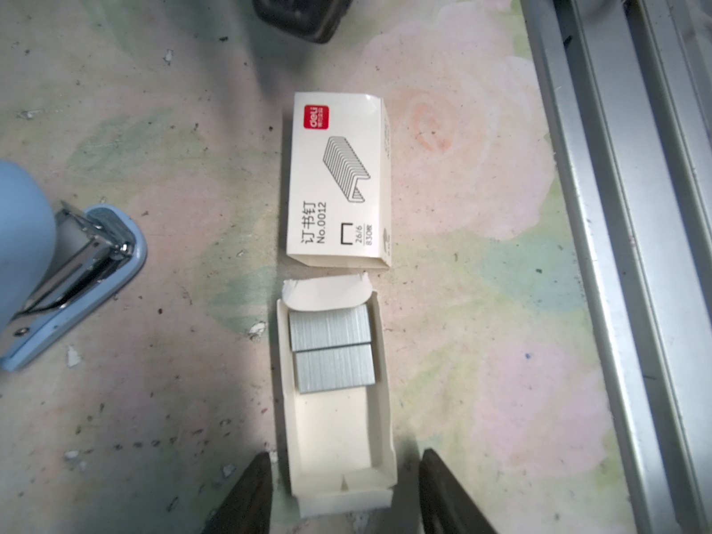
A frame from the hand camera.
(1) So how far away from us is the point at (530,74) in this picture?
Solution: 5 inches.
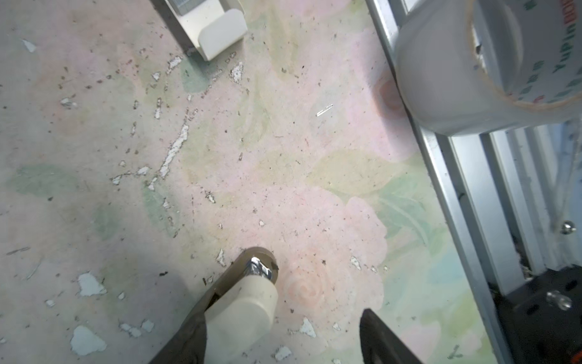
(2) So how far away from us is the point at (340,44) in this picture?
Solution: 5 inches.
